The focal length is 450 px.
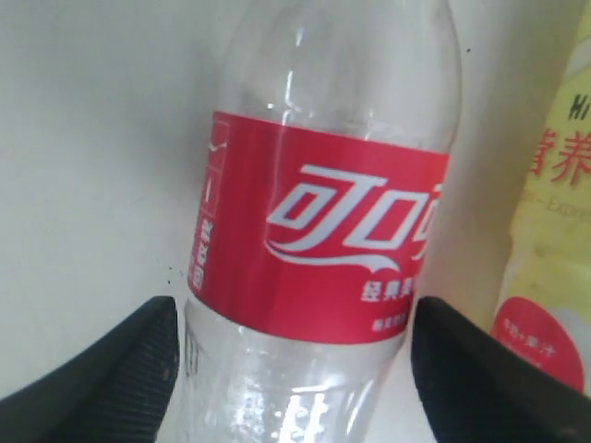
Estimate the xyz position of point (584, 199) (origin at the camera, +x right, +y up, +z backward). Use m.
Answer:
(0.079, 0.001, -0.124)

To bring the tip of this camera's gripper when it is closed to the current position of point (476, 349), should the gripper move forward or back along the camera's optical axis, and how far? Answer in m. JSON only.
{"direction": "back", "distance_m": 0.031}

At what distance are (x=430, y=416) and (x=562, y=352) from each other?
0.048 meters

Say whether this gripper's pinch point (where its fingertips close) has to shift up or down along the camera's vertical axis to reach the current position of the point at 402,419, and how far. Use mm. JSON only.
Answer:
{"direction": "down", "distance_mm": 54}

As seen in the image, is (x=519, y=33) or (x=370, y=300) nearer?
(x=370, y=300)

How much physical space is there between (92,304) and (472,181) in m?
0.147

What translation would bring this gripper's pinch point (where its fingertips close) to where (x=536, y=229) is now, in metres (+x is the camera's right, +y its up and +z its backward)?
(0.069, 0.026, -0.014)

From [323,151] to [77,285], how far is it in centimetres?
11.4

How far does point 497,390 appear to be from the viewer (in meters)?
0.076

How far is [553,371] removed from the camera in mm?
128

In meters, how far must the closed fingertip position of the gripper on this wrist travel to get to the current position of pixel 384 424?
0.093

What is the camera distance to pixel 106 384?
0.252 ft

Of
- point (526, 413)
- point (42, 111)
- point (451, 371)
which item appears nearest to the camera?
point (526, 413)

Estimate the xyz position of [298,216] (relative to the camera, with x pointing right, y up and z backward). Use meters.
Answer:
(0.001, -0.003, -0.099)

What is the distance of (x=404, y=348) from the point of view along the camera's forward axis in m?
0.181

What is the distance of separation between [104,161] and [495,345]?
132 millimetres

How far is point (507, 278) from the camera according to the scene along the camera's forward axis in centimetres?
14.4

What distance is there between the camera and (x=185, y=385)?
0.161 metres

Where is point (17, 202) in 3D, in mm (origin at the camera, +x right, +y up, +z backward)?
(-95, 0, -157)

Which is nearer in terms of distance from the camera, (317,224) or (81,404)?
(81,404)

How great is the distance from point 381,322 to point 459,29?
112 mm

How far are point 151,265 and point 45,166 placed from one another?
4.9 cm

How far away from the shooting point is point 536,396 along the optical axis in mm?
73

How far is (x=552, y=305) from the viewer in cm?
12.9

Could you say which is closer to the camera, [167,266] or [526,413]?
[526,413]

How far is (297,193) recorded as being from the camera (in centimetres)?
9.9

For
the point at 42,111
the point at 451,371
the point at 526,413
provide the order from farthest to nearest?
the point at 42,111, the point at 451,371, the point at 526,413
